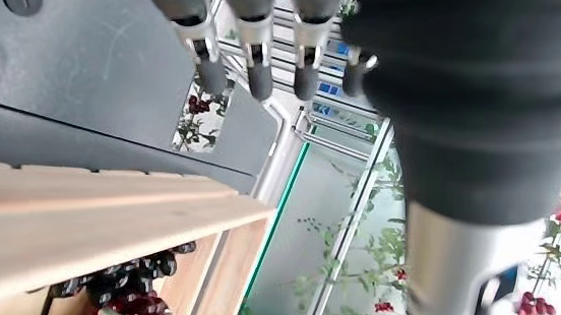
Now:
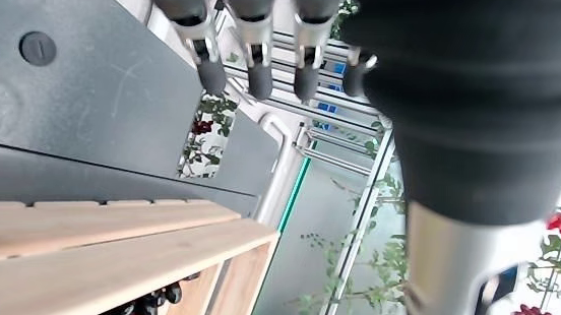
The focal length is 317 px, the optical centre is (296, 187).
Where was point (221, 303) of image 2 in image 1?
[216, 278]
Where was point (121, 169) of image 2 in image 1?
[113, 136]
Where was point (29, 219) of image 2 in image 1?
[16, 179]
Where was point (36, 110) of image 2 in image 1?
[20, 65]
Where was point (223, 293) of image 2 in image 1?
[219, 268]
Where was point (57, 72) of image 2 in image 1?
[43, 25]
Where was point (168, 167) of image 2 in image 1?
[162, 139]
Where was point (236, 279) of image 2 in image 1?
[232, 255]
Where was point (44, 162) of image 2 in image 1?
[31, 122]
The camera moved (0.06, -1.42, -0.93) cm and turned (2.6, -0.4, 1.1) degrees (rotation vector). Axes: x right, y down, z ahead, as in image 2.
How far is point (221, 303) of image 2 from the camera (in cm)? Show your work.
In image 1: (216, 278)
Lens distortion: small
Without the rotation = (216, 278) rotated by (-2.6, 0.4, -1.1) degrees = (219, 295)
Disparity in y = 295 - 303 = -8 px, too small to triangulate
Estimated depth ≈ 48.9 cm
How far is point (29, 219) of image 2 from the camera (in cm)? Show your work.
In image 1: (16, 179)
Lens distortion: small
Without the rotation = (16, 179) rotated by (-2.6, 0.4, -1.1) degrees = (20, 199)
Disparity in y = 199 - 219 = -20 px
Pixels from centre = 199 - 187 = 12 px
Depth = (focal length · move down - pixels from centre · move ahead) / disparity = (317 · (-1.42) - 12 · (-0.93)) / (-20) = (-450.14 - (-11.16)) / (-20) = -438.98 / (-20) = 21.9 cm
